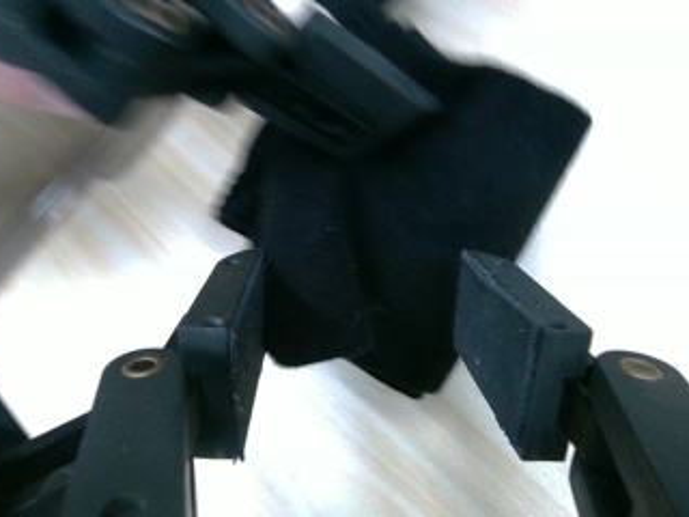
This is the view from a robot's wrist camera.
**For this image, is the camera closer to the surface at (582, 414) or not, when compared with the surface at (666, 313)? Write 1 for yes and 0 for no.**
1

**In this image, which is closer: the surface at (184, 29) or the surface at (270, 431)?**
surface at (184, 29)

**What depth does the camera see the surface at (565, 390) at? Answer in inches. Number only.**
2.7

**i need the depth for the surface at (494, 425)
Answer in inches. Number only.**
5.3

**what is distance between the surface at (494, 425) and the surface at (184, 29)
Answer in inches. Number only.**
4.9

**Find the distance between the surface at (270, 431) and the surface at (582, 414). Answer in inches. Number only.**
4.0

**Please estimate how far the surface at (666, 313) lies from the surface at (634, 250). Answer in inches. Number only.**
0.7

